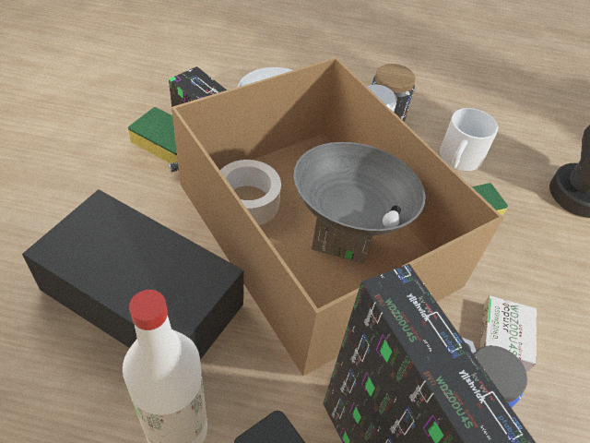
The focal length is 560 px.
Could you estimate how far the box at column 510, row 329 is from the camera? 80.5 cm
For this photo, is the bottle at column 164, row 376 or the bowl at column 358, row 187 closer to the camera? the bottle
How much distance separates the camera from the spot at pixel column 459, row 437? 42.8 cm
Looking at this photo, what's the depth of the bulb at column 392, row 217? 77.0 cm
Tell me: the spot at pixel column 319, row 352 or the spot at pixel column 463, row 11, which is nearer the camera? the spot at pixel column 319, row 352
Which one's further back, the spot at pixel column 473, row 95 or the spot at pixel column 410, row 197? the spot at pixel column 473, row 95
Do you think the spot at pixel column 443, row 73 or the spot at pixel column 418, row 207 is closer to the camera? the spot at pixel column 418, row 207
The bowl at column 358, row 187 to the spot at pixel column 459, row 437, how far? 49.0 cm
